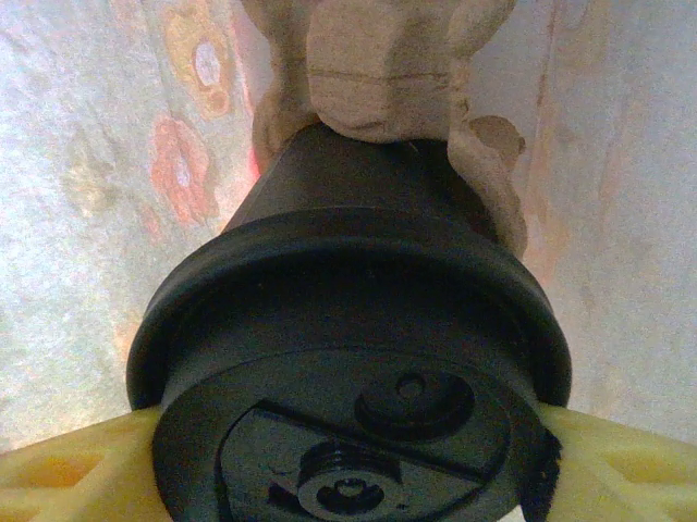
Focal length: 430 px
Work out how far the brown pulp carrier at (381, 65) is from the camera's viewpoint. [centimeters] Looks like 11.1 centimeters.
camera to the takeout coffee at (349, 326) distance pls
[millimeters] 63 millimeters, roughly.
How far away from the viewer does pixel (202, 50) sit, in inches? Close to 6.1 inches.
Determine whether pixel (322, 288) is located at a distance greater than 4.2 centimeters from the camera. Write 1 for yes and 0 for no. 1
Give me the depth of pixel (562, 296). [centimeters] Depth: 20.1 centimeters.
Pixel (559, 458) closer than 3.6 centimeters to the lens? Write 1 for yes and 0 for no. 0
